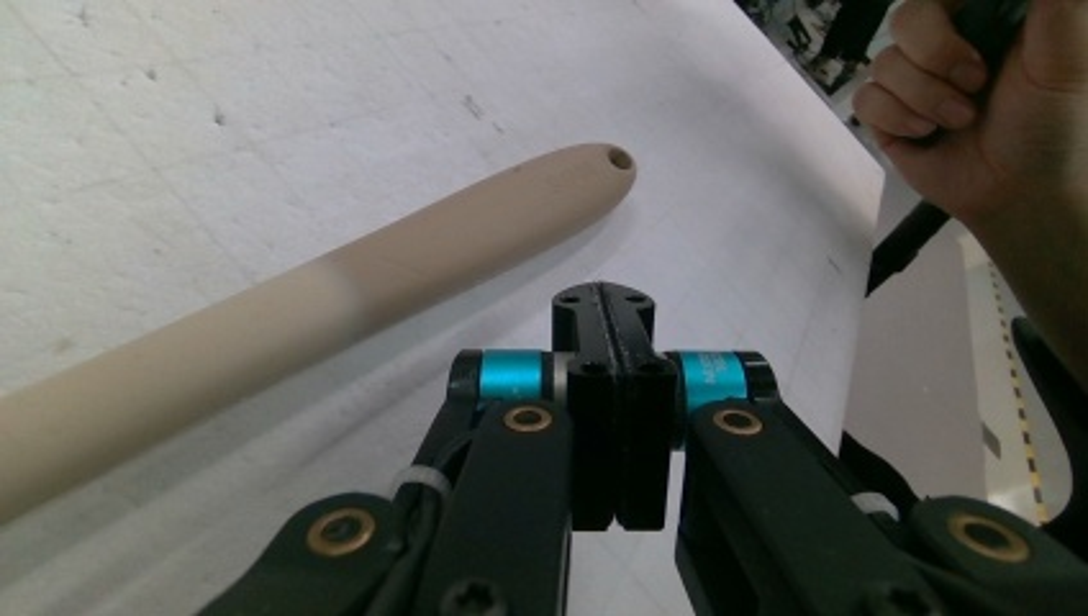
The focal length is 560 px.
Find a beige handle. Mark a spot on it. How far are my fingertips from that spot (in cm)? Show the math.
Where the fingertips would meet: pixel (591, 344), depth ≈ 11.4 cm
Beige handle: pixel (85, 417), depth ≈ 7.1 cm
Ahead = object depth - fingertip depth = 7.1 - 11.4 = -4.3 cm
Right of the fingertips ≈ -6.9 cm
Down from the fingertips ≈ 0.7 cm
Straight-line distance = √(ahead² + right² + down²) = √((-4.3)² + (-6.9)² + 0.7²) = 8.2 cm
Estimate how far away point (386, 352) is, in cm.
11.1
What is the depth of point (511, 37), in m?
0.207
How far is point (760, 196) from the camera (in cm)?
26.8
